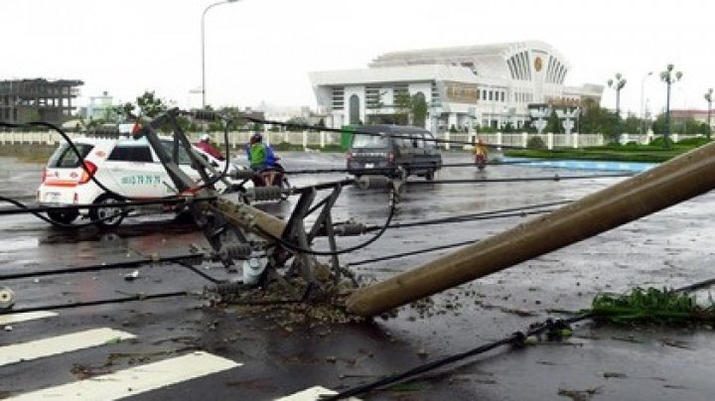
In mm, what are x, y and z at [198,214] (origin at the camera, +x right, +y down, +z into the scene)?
(-1510, 136, 7977)

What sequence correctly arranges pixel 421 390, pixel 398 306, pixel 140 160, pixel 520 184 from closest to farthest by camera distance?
pixel 421 390
pixel 398 306
pixel 140 160
pixel 520 184

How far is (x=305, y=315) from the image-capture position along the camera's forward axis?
24.1ft

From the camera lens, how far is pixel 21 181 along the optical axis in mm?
29297

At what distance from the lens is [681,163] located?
213 inches

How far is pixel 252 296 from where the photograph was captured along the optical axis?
7.91 meters

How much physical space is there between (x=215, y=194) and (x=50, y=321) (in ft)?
6.13

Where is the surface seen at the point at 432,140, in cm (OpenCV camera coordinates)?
(91, -73, 1017)

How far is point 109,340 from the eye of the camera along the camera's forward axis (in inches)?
267

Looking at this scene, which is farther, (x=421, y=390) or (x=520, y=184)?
(x=520, y=184)

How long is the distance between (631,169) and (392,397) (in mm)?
32295

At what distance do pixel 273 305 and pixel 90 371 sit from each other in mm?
2074

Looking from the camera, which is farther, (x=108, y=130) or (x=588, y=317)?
(x=108, y=130)

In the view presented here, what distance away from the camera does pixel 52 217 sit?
15664 millimetres

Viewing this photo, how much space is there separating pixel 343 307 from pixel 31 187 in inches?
846

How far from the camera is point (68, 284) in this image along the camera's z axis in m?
9.33

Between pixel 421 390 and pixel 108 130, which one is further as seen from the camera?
pixel 108 130

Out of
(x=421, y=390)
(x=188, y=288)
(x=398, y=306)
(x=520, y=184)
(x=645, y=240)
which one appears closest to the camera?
(x=421, y=390)

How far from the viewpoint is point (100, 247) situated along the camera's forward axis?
41.4ft

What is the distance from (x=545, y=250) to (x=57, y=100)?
235ft

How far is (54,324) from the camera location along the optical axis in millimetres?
7434

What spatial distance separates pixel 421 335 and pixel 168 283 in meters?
3.61

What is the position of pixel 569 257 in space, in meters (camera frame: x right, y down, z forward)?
(2.90, 0.78, 11.51)
